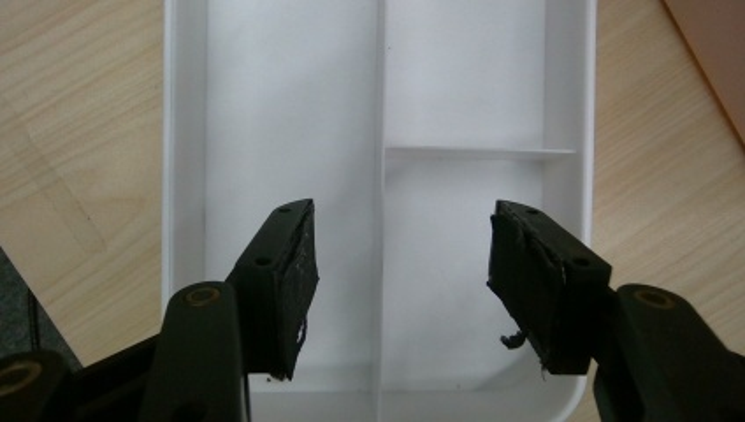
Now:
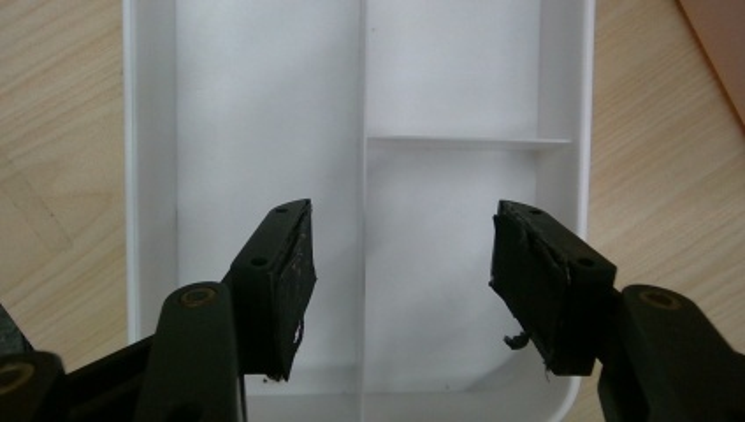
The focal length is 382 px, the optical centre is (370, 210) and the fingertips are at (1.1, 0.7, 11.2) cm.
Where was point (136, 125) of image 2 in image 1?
[173, 134]
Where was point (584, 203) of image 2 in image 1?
[588, 209]
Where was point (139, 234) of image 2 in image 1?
[173, 235]
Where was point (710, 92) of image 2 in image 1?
[707, 106]
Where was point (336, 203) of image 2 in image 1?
[354, 206]
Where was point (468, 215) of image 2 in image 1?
[478, 221]
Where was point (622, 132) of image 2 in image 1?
[624, 144]
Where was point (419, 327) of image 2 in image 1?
[432, 327]
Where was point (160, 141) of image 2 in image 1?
[192, 149]
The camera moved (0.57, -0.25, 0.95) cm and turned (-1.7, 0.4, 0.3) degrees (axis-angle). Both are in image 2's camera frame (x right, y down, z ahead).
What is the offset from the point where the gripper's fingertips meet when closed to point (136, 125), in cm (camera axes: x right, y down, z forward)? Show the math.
Match in image 1: (173, 134)
Lens distortion: small
With the camera's turn undone = (173, 134) rotated by (1.7, -0.4, -0.3) degrees = (168, 123)
Parallax in x = 168 - 136 = 32 px
Pixels from centre = 168 - 370 = -202 px
Depth = (focal length · move right - pixels from centre · move ahead) / parallax = (382 · 0.57 - (-202) · 0.95) / 32 = (217.74 - (-191.9)) / 32 = 409.64 / 32 = 12.8 cm
Right of the camera = (x - centre x) · depth / focal length = (136 - 370) · 12.8 / 382 = -7.8 cm
Down from the camera = (y - centre y) · depth / focal length = (125 - 210) · 12.8 / 382 = -2.8 cm
From the fingertips = (right, down, depth) - fingertips = (-7.8, -2.8, 12.8) - (1.1, 0.7, 11.2) = (-8.9, -3.5, 1.6) cm
Between the fingers? no
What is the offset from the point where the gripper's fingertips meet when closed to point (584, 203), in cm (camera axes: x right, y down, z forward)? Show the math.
Match in image 1: (588, 209)
Lens distortion: small
With the camera's turn undone = (588, 209) rotated by (1.7, -0.4, -0.3) degrees = (585, 197)
Parallax in y = 197 - 203 = -6 px, too small to triangulate
Depth ≈ 14.1 cm
Right of the camera = (x - centre x) · depth / focal length = (584 - 370) · 14.1 / 382 = 7.9 cm
Down from the camera = (y - centre y) · depth / focal length = (203 - 210) · 14.1 / 382 = -0.3 cm
From the fingertips = (right, down, depth) - fingertips = (7.9, -0.3, 14.1) - (1.1, 0.7, 11.2) = (6.8, -1.0, 2.9) cm
Between the fingers? no
